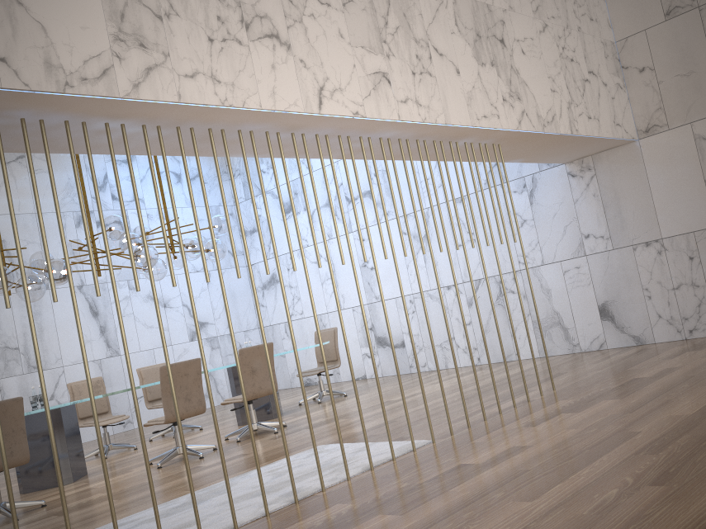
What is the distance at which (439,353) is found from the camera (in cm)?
1143

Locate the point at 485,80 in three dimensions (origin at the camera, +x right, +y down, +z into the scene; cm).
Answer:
(122, -169, 674)

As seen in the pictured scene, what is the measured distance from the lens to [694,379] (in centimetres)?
611

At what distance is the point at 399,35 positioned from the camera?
5.92m

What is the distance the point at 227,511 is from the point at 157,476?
2344 millimetres

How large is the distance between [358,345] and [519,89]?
6450mm

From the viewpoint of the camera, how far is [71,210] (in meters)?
12.1

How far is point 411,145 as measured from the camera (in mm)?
6693

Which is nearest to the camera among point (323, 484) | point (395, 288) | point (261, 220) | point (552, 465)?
point (552, 465)

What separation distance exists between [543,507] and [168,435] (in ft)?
24.8

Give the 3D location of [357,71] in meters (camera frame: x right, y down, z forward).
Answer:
(0.04, -1.44, 5.46)

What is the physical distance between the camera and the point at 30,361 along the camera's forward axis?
11.2 metres

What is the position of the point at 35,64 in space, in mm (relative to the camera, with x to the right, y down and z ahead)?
(-1591, -1000, 3654)

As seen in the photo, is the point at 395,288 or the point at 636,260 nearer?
the point at 636,260

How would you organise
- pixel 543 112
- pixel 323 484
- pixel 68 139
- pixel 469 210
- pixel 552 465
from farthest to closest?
pixel 469 210 → pixel 543 112 → pixel 323 484 → pixel 552 465 → pixel 68 139

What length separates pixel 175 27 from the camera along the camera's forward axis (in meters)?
4.33

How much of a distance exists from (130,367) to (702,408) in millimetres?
3729

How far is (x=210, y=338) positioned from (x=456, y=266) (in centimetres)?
509

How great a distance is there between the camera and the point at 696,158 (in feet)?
28.2

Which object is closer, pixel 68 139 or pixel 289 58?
pixel 68 139

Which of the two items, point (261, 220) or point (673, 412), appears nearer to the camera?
point (673, 412)

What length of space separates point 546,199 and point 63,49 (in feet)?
24.4

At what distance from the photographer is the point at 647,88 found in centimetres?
892
